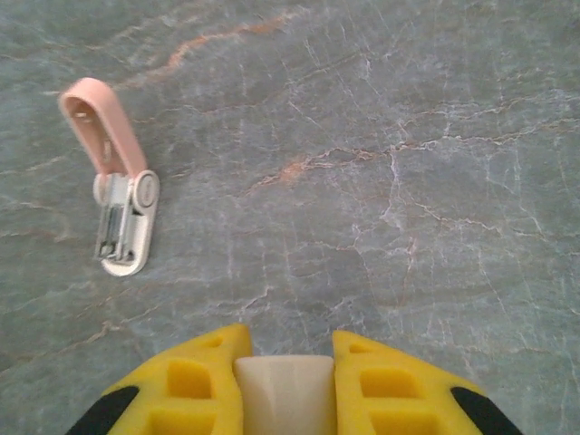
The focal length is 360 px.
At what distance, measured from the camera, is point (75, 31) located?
0.822 ft

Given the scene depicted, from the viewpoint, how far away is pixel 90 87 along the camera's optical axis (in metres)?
0.170

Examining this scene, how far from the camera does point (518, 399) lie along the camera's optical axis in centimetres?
19.0

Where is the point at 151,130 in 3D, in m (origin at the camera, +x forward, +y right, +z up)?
(0.234, -0.094, 0.056)

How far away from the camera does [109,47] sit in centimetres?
24.6

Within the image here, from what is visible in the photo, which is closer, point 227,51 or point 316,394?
point 316,394

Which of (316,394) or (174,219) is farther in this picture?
(174,219)

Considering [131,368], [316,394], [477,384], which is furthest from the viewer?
[131,368]

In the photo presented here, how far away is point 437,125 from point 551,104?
0.066 m

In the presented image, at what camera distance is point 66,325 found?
0.741ft

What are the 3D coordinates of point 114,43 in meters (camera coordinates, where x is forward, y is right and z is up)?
(0.245, -0.125, 0.120)

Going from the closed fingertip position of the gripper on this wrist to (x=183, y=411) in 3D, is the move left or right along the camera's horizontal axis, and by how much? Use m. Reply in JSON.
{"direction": "left", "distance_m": 0.018}

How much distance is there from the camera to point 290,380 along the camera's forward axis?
6.8 cm

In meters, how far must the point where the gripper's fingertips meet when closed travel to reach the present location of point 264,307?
0.122

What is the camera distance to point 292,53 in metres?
0.229

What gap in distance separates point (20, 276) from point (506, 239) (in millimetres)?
306

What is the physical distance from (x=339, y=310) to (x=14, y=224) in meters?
0.224

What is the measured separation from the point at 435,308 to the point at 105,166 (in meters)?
0.207

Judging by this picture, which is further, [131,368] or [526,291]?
[131,368]

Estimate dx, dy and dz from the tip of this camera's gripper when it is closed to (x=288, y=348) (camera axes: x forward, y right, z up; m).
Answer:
(0.114, -0.003, -0.043)

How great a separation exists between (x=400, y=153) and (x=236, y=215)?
4.20 inches

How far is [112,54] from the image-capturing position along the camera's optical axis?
24.4cm

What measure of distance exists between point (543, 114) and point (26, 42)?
1.145 feet

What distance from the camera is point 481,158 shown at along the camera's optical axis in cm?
20.7

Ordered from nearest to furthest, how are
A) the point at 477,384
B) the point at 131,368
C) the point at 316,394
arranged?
the point at 316,394, the point at 477,384, the point at 131,368

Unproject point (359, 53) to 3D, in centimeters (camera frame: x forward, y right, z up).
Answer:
(22.3, 4.2, 10.2)

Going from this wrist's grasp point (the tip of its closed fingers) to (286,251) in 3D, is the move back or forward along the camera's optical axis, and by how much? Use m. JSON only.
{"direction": "forward", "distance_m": 0.121}
